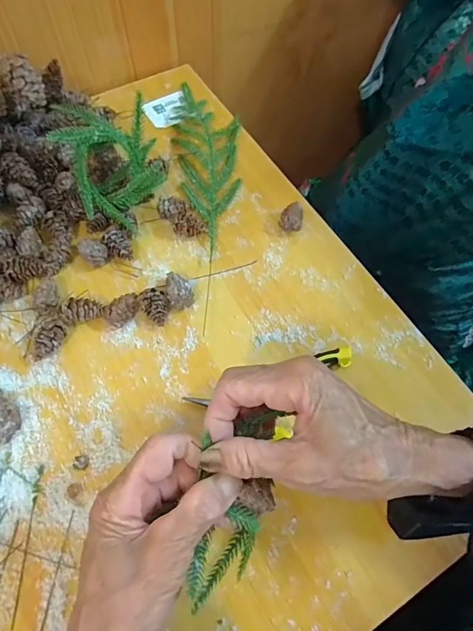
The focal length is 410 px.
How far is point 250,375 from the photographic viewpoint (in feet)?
0.763

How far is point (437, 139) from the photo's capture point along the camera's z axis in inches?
17.36

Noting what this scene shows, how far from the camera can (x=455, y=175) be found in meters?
0.491

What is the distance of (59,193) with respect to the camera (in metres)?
0.416

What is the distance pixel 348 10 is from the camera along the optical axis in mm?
625

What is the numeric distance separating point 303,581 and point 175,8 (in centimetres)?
60.4

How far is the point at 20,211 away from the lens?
15.60 inches

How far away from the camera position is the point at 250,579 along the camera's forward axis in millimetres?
290

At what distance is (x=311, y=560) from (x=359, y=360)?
0.163 metres

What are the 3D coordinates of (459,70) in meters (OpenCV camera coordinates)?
(0.188, -0.207, 0.348)

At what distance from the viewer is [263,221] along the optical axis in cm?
43.0

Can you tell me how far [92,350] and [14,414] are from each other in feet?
0.251

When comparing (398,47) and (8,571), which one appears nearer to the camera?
(8,571)

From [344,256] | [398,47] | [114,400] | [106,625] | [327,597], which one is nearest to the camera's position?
[106,625]

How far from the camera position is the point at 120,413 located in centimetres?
33.7

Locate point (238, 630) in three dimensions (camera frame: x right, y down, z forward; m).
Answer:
(0.001, 0.211, 0.277)

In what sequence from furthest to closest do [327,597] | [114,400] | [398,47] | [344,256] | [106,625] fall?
[398,47] > [344,256] > [114,400] > [327,597] > [106,625]

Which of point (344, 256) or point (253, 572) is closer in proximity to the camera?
point (253, 572)

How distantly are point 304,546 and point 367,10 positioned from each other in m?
0.746

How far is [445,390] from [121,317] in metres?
0.285

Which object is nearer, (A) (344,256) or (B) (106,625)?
(B) (106,625)

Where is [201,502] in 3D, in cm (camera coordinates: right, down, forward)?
(-1.9, 10.0, 22.1)

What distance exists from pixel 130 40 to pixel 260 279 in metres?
0.344
